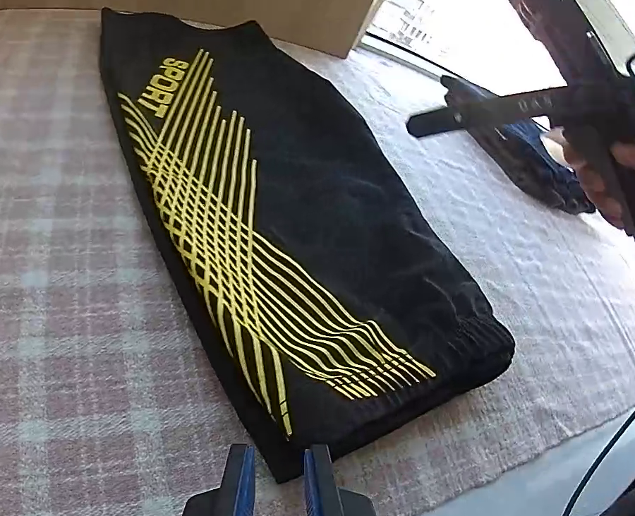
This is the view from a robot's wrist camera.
Kindly provide the distance between point (156, 169) and point (21, 68). Measure in metres.

0.194 m

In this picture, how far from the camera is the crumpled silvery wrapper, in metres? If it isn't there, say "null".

null

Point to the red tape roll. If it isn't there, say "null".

null

Point (354, 317) is how far from the camera, in metres?

0.243 m

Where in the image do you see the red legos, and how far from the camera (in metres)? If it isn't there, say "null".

null

